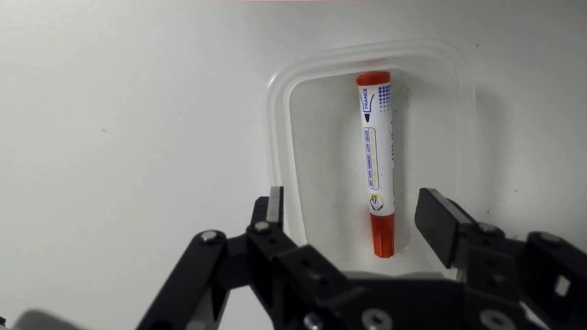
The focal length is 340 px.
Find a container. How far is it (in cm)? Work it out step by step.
Pixel: (314, 142)
Endpoints: (268, 165), (474, 153)
Span in the image = sqrt((474 - 268)**2 + (165 - 153)**2) = 206 px
Real span ~ 14.6 cm
Depth = focal length * real span / span in the image = 340 * 14.6 / 206 = 24.1 cm
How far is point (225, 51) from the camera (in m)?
0.213
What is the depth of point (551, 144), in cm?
24.0
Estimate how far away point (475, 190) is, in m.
0.248
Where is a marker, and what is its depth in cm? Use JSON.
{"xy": [373, 81], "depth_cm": 20.2}
